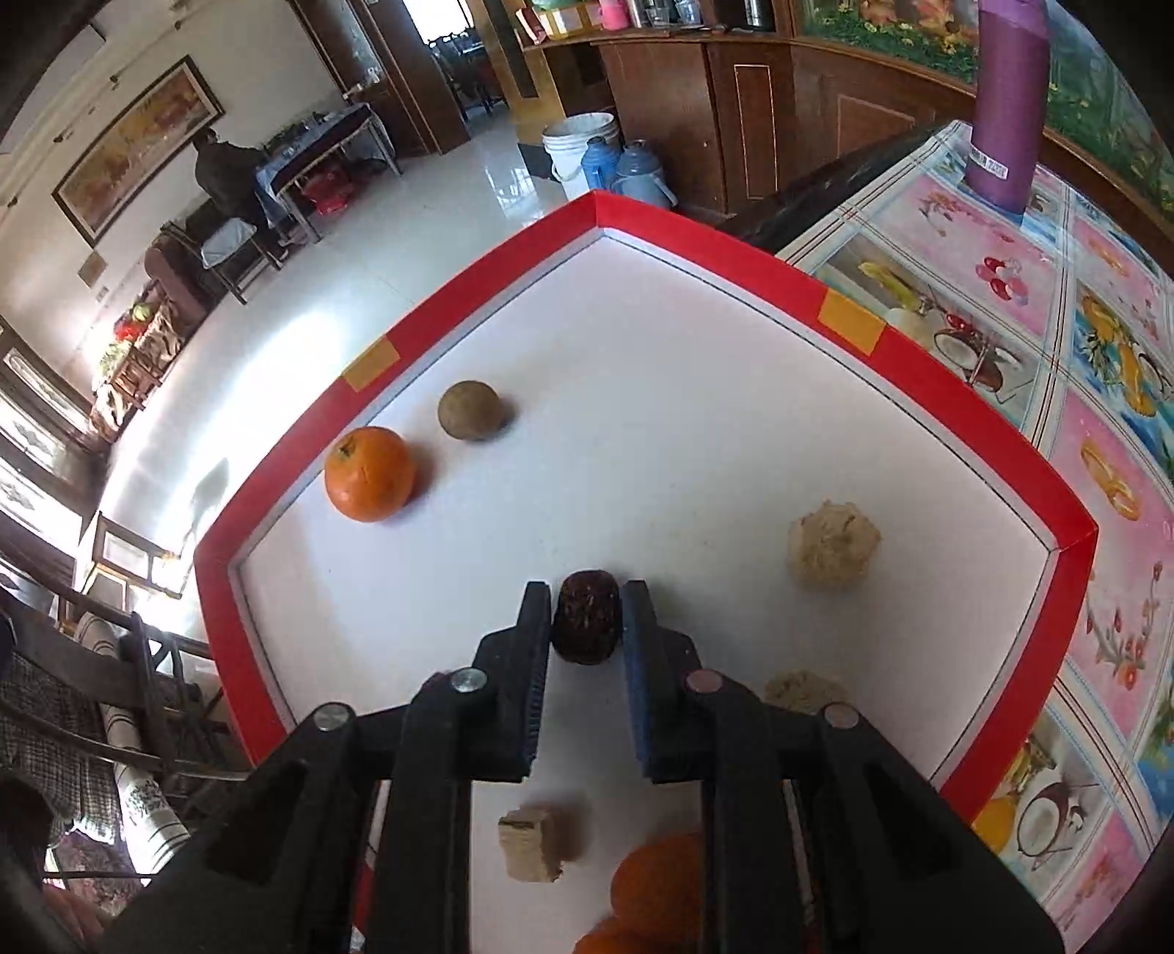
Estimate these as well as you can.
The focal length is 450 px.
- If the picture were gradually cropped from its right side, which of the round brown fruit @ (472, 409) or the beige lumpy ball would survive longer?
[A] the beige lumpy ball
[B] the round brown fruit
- [B] the round brown fruit
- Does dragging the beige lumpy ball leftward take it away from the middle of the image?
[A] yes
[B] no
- [B] no
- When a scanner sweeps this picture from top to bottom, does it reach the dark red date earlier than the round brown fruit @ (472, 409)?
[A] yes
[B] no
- [B] no
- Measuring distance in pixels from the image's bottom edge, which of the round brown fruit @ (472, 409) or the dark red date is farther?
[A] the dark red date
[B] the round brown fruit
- [B] the round brown fruit
